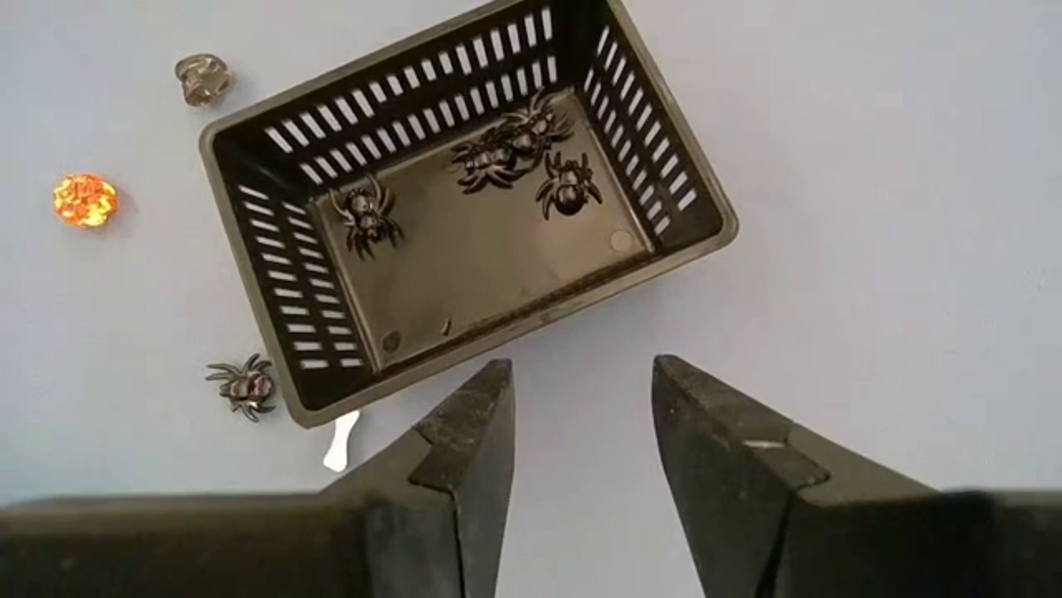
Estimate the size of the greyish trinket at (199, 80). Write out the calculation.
Physical span ≈ 2.0 cm
Edges: (184, 86), (227, 70)
Span in the image = √((227 − 184)² + (86 − 70)²) = 46 px
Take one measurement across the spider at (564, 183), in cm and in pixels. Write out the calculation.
Physical span ≈ 2.5 cm
Edges: (555, 159), (575, 213)
Span in the image = √((575 − 555)² + (213 − 159)²) = 58 px
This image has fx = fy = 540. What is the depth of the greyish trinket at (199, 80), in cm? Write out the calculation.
Depth = focal length × physical span / span in the image = 540 × 2.0 / 46 = 23.5 cm
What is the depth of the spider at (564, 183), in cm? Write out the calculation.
Depth = focal length × physical span / span in the image = 540 × 2.5 / 58 = 23.3 cm
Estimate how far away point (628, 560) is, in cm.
20.8
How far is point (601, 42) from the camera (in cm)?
20.1
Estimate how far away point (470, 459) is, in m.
0.067
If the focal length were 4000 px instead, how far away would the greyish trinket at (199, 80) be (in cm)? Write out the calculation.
Depth = focal length × physical span / span in the image = 4000 × 2.0 / 46 = 173.9 cm
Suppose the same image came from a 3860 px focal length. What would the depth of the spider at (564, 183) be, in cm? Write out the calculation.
Depth = focal length × physical span / span in the image = 3860 × 2.5 / 58 = 166.4 cm
